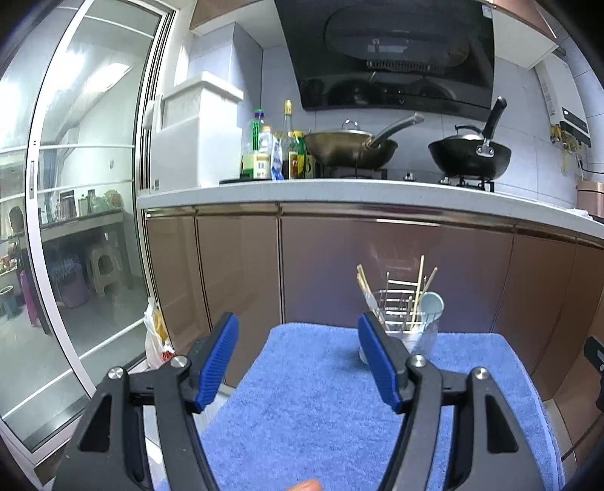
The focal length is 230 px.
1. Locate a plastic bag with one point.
(156,340)
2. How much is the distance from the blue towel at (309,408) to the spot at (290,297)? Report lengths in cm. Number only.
29
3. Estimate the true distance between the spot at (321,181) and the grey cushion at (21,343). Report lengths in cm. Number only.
Not found
